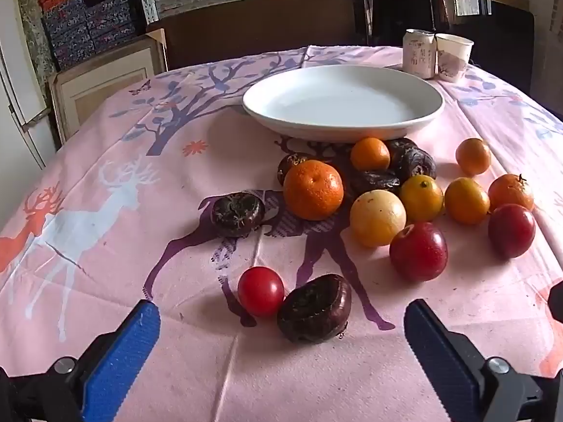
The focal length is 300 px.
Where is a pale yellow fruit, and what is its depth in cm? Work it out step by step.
Location: (377, 218)
Endpoints: (371, 191), (384, 246)
Size in pixels = sqrt((384 - 371)**2 + (246 - 191)**2) = 57 px
Physical size ~ 3.9 cm
Depth = focal length * physical size / size in pixels = 300 * 3.9 / 57 = 20.5 cm
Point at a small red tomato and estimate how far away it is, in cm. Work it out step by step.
Location: (261, 291)
Endpoints: (248, 313), (273, 270)
Size in pixels = sqrt((273 - 248)**2 + (313 - 270)**2) = 50 px
Physical size ~ 3.0 cm
Depth = focal length * physical size / size in pixels = 300 * 3.0 / 50 = 18.0 cm
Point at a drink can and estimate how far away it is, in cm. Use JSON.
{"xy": [420, 53], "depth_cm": 43.1}
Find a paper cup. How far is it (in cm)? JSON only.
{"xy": [453, 56], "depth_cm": 40.8}
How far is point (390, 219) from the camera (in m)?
0.191
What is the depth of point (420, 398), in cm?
12.5
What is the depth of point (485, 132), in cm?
31.3
